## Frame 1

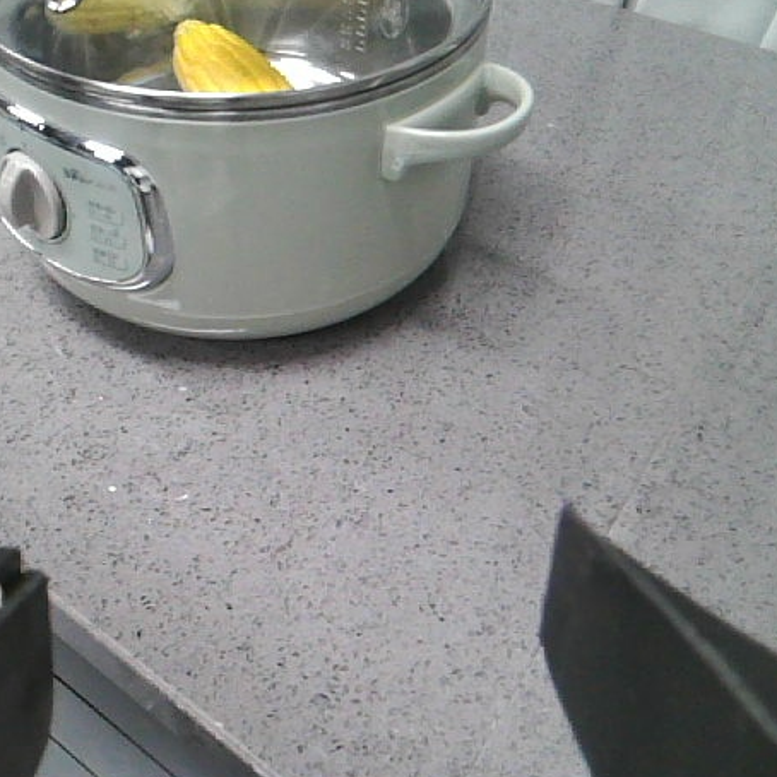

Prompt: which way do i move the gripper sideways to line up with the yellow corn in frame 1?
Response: left

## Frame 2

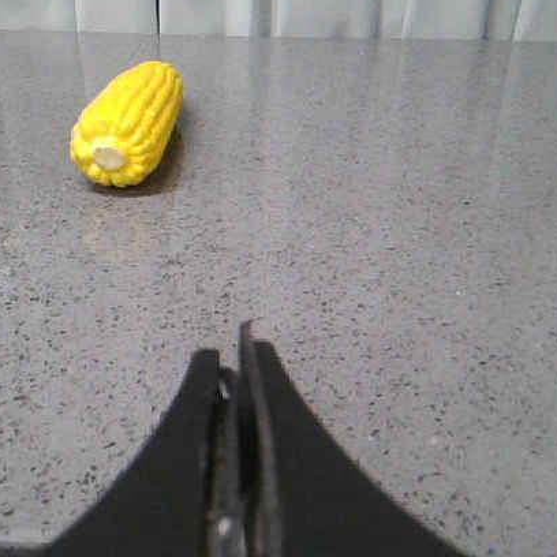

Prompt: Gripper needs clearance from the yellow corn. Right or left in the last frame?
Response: right

